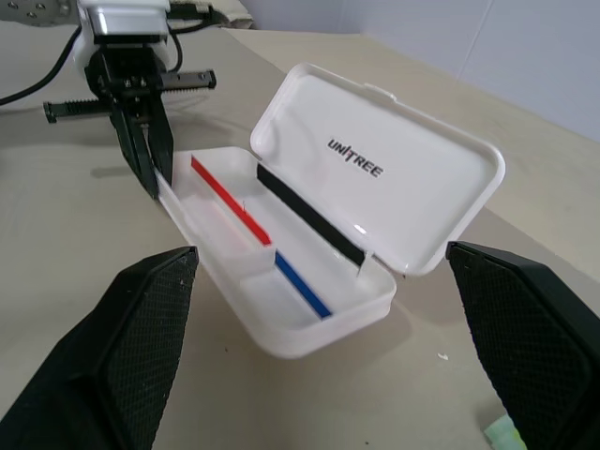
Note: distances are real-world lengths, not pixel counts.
[INFO] the spot at pixel (114, 97) ↔ the spot at pixel (442, 410) distance: 11.1 inches
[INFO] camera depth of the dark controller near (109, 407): No dark controller in view
[INFO] pixel of the pencil case: (376, 188)
[INFO] measured depth of the spot at pixel (132, 52): 10.0 inches
